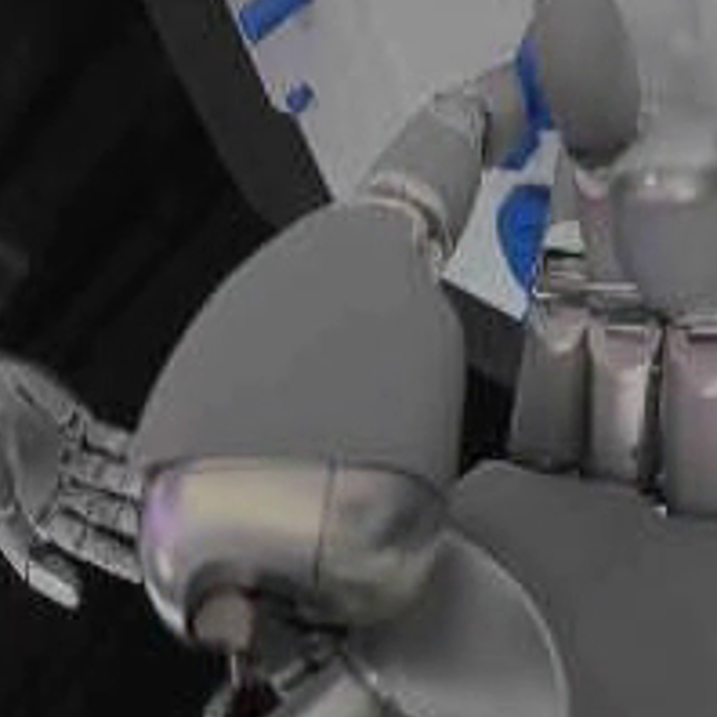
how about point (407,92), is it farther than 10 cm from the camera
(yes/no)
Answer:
yes
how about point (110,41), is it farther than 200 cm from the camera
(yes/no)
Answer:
no
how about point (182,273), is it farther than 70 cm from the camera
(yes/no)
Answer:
yes
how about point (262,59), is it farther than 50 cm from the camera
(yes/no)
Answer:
no
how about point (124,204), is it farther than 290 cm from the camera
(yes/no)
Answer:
no
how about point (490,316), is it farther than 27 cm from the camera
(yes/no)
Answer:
yes
